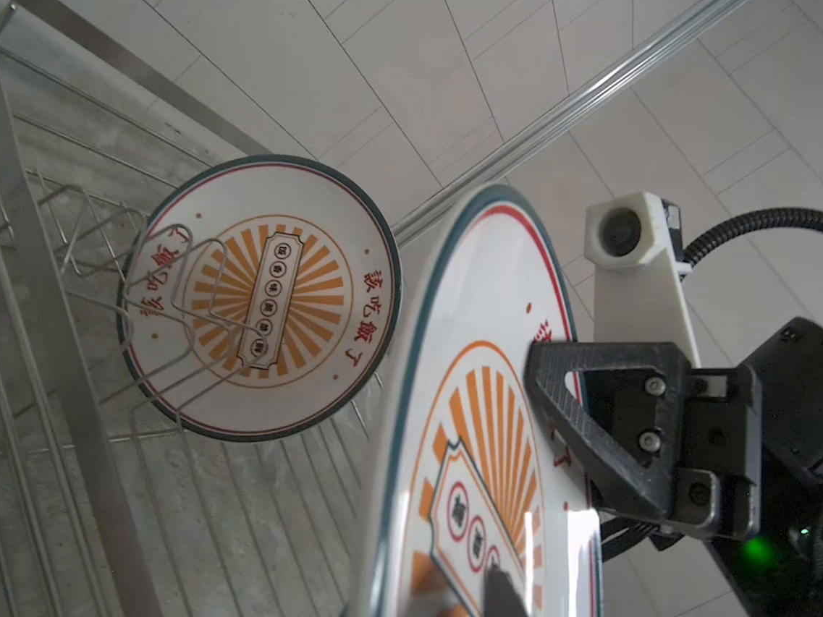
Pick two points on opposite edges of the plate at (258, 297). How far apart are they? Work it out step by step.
True size ≈ 17.8 cm
Edges: (203, 433), (317, 163)
Size in the image = sqrt((317 - 203)^2 + (433 - 163)^2) = 293 px
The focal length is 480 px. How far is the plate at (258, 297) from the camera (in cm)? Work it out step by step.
Depth = focal length * true size / size in the image = 480 * 17.8 / 293 = 29.2 cm
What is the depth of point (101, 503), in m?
0.14
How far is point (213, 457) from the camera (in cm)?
33.9
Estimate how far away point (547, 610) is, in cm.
16.1
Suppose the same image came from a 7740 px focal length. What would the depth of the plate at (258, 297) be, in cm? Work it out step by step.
Depth = focal length * true size / size in the image = 7740 * 17.8 / 293 = 470.2 cm
